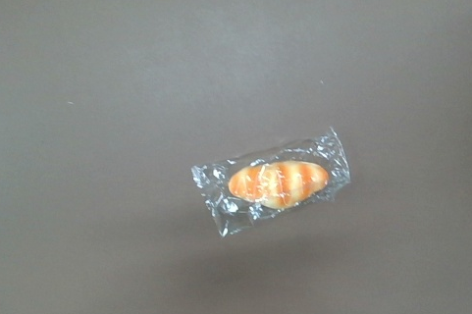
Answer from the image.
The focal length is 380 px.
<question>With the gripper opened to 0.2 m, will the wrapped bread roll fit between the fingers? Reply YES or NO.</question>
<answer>YES</answer>
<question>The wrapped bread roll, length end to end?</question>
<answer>about 0.200 m</answer>
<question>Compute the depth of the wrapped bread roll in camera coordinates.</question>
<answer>about 0.493 m</answer>
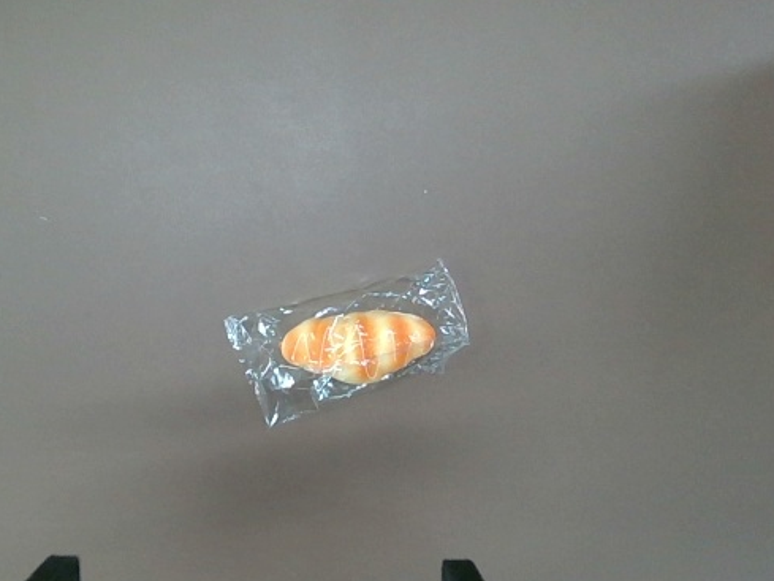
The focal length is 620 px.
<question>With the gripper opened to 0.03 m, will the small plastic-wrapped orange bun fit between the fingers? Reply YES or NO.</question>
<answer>NO</answer>
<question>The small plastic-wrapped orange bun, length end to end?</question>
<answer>about 0.131 m</answer>
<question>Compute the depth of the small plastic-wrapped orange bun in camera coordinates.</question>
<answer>about 0.515 m</answer>
